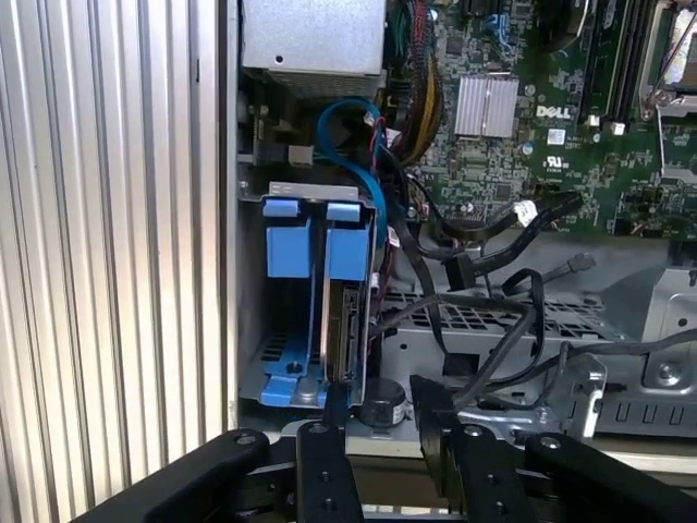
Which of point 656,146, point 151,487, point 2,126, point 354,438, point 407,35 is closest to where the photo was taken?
point 151,487

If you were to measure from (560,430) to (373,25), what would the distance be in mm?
245

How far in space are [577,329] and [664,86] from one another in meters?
0.195

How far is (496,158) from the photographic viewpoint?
1.105ft

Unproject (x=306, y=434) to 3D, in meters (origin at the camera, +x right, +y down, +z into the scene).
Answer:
(-0.011, 0.042, 0.108)

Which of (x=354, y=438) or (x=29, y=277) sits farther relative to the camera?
(x=29, y=277)

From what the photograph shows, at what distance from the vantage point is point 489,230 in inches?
13.66

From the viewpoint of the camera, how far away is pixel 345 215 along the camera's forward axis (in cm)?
21.1

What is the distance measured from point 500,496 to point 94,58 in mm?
414

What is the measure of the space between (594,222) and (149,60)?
0.385 meters

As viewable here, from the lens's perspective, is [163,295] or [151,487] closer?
[151,487]

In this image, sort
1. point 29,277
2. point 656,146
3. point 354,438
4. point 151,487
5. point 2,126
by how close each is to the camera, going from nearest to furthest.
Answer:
point 151,487 → point 354,438 → point 656,146 → point 2,126 → point 29,277

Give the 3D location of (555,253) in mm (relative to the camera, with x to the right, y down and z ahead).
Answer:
(176, -11, 364)

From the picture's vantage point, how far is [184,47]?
34.4 cm

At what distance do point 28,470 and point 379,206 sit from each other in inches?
18.15

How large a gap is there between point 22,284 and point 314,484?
425 mm

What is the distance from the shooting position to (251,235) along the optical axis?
24.8 cm

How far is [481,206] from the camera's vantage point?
346 millimetres

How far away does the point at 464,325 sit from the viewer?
305 millimetres

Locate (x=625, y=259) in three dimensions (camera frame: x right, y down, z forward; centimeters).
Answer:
(23.6, -0.6, 36.4)

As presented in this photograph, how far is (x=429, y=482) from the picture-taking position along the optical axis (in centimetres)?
23.4

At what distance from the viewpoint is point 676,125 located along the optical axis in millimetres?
328

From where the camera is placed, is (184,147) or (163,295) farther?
(163,295)
